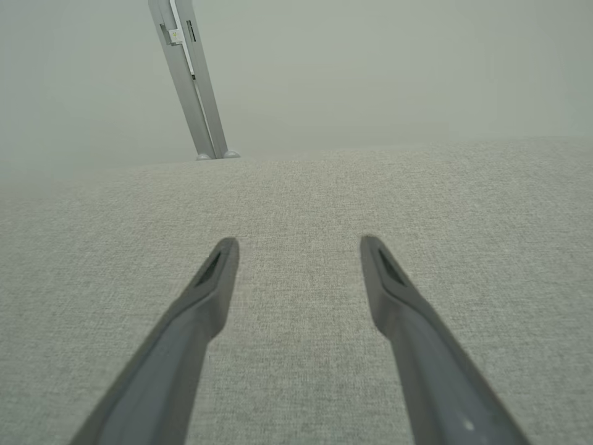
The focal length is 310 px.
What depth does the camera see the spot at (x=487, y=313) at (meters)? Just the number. 0.162
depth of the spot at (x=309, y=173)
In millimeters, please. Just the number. 311
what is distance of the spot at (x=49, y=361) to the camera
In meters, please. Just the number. 0.160
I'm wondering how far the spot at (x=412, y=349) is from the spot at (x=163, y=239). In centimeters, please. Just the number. 21.1
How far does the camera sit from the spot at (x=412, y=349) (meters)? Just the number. 0.068
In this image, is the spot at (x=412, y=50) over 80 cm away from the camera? nope
